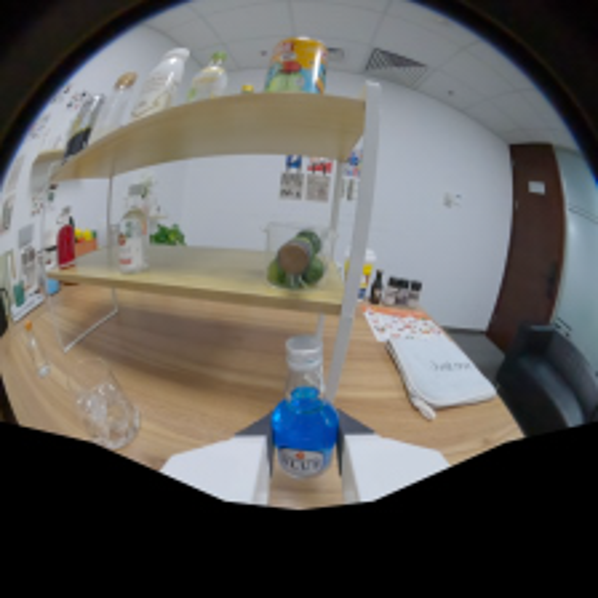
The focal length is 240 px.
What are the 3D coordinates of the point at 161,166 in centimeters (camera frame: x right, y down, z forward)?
(-109.4, -106.5, 137.6)

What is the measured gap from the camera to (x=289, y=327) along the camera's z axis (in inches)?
18.88

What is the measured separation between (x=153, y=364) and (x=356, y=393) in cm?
31.1

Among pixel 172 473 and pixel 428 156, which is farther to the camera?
pixel 428 156

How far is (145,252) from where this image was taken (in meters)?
0.21

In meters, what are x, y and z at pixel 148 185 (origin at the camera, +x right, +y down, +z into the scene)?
(-0.979, -0.748, 1.133)

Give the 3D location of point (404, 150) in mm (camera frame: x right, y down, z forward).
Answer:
(949, -1353, 1617)

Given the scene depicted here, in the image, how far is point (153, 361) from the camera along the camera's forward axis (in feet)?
1.02

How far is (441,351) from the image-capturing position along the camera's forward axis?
394mm

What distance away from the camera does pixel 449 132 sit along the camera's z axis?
57.56 inches

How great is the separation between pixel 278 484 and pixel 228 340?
27.9cm

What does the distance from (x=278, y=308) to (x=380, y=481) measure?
0.495 ft

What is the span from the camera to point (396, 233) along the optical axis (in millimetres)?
1903

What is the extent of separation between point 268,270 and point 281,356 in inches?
8.32

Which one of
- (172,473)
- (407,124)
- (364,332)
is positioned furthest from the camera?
(407,124)

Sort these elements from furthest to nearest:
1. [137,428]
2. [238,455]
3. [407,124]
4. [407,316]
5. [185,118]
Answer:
[407,124] → [407,316] → [137,428] → [185,118] → [238,455]

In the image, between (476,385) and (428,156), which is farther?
(428,156)

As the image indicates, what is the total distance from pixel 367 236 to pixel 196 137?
232 millimetres

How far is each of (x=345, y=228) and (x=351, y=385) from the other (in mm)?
1790

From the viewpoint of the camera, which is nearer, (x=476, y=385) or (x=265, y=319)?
(x=476, y=385)

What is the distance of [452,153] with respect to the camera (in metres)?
1.55

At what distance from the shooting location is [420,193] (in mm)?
1752

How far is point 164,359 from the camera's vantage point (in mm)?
323
